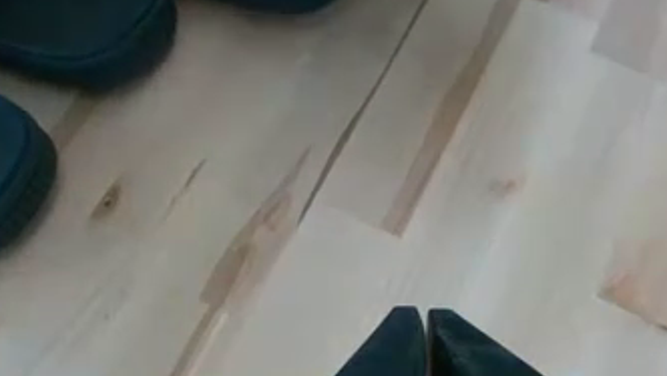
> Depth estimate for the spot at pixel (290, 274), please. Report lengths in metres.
around 0.288m
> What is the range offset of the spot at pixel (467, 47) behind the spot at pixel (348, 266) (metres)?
around 0.050m
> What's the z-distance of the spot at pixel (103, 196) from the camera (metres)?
around 0.308m
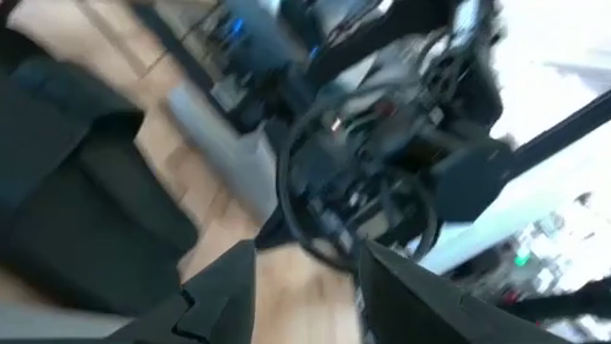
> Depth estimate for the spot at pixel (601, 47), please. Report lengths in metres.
around 3.250m
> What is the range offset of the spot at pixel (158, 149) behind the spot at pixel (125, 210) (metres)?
around 0.181m
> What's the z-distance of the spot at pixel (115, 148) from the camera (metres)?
around 0.305m
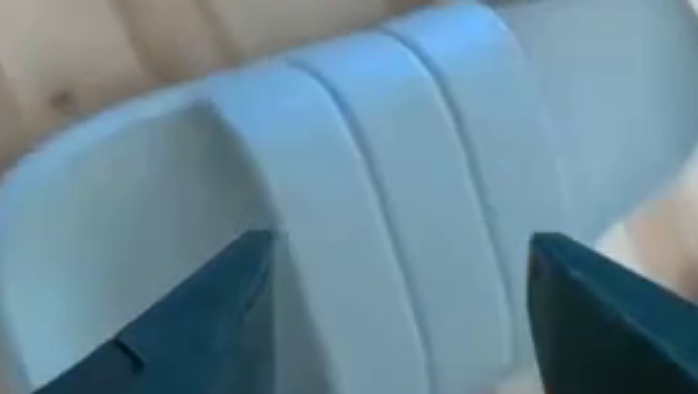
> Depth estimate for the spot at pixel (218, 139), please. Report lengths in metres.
around 0.190m
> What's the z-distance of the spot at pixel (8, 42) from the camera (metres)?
around 0.191m
